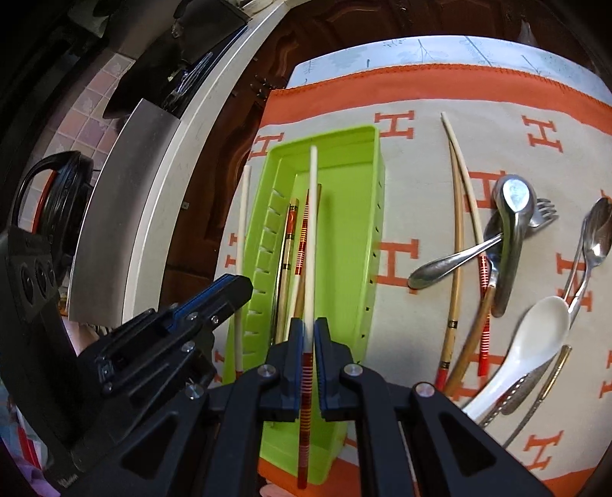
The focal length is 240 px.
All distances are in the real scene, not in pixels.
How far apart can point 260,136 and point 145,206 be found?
0.654ft

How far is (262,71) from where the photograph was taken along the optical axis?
38.5 cm

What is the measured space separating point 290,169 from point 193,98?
0.953ft

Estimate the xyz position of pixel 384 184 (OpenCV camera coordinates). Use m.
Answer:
(0.069, -0.070, 0.193)

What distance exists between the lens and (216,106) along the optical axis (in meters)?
0.298

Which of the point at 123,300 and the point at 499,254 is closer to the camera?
the point at 499,254

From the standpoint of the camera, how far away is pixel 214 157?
33.4cm

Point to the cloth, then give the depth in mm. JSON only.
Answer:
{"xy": [477, 126], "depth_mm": 155}

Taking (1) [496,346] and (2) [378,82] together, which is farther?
(2) [378,82]

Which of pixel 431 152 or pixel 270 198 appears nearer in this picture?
pixel 431 152

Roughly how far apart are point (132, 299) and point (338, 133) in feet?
1.008

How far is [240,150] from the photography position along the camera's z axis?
0.386m

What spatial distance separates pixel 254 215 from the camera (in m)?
0.214

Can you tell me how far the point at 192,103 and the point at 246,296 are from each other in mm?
382

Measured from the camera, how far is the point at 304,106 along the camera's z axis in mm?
281

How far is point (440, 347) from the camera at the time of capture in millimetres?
147

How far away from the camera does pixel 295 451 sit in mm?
162

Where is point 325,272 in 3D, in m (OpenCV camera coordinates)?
(0.016, 0.008, 0.211)
